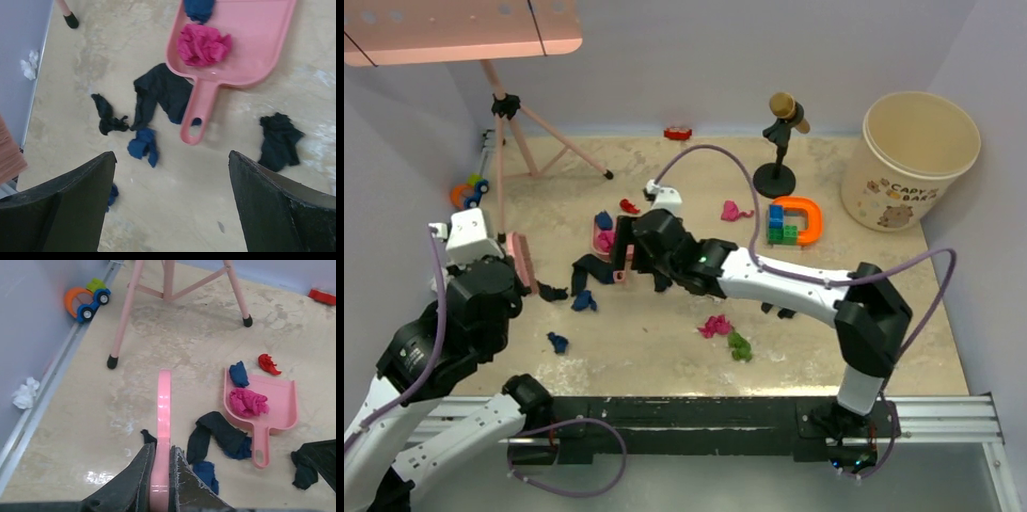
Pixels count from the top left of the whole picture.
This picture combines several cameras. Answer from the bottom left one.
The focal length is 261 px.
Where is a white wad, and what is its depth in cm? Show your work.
Position in the image: (24, 393)
Edges: (16, 406), (39, 382)
Apparent size = sqrt((39 - 16)^2 + (406 - 382)^2) = 33 px
Actual size ≈ 5.9 cm
Depth = focal length * actual size / apparent size = 261 * 5.9 / 33 = 46.7 cm
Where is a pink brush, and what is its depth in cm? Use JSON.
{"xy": [164, 408], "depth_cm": 17.9}
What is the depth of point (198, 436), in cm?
45.6
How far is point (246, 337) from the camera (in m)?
0.564
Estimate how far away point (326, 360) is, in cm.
55.8
